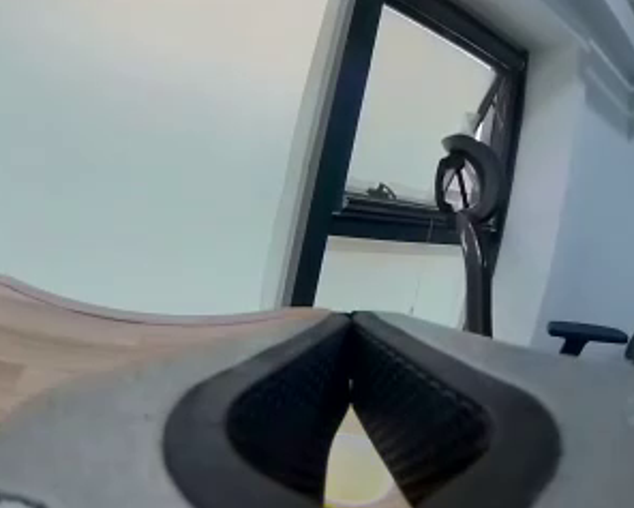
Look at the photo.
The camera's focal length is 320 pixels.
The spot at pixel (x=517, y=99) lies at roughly 1.19 metres from the camera.
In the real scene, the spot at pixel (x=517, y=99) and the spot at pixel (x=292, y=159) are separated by 1.10 metres, point to point.
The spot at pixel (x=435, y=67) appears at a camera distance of 1.09 metres.
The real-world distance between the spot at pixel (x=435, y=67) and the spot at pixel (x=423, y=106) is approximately 0.18 metres.
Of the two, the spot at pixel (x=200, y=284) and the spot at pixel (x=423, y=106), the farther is the spot at pixel (x=423, y=106).
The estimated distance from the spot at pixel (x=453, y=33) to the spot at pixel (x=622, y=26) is 0.97 metres.
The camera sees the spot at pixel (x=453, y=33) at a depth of 0.97 metres.
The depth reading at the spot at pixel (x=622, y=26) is 0.88 metres.
